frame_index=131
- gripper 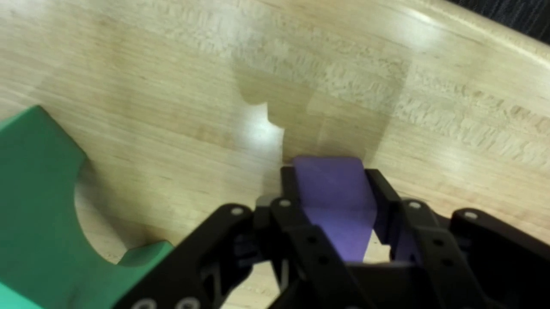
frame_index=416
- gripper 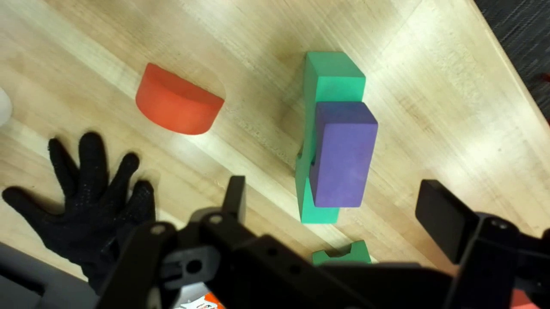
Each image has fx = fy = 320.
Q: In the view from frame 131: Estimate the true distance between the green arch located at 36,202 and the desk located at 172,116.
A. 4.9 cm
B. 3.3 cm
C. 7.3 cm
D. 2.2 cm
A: C
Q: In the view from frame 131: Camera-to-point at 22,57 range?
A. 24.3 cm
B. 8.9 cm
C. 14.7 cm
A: C
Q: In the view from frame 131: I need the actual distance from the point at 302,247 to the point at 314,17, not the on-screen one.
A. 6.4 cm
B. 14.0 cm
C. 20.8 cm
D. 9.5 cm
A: D
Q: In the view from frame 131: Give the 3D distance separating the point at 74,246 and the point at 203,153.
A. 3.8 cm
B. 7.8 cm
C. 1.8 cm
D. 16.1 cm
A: B
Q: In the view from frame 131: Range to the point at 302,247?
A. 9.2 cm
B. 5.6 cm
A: A
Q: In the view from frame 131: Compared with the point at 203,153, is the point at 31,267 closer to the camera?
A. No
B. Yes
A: B
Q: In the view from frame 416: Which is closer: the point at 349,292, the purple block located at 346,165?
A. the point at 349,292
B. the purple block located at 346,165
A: A
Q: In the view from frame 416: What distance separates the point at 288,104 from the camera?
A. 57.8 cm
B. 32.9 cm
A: B
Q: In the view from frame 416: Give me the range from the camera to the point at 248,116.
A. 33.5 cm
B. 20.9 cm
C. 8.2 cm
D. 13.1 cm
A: A
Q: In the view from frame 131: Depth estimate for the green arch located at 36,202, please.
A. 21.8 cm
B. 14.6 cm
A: B
